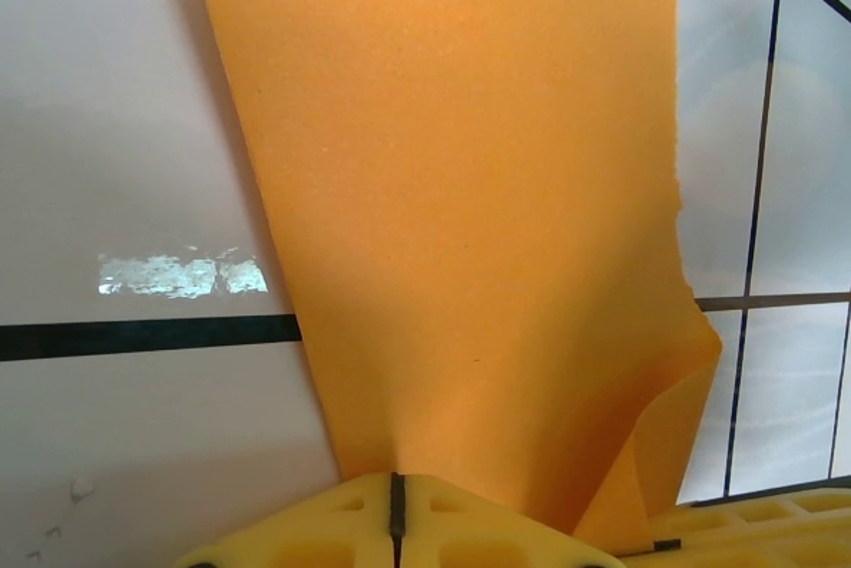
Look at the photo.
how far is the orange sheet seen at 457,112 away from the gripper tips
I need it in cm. It measures 6.4 centimeters.
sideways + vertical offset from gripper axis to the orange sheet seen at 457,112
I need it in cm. Move the gripper 0.9 centimeters to the right and 5.8 centimeters up.
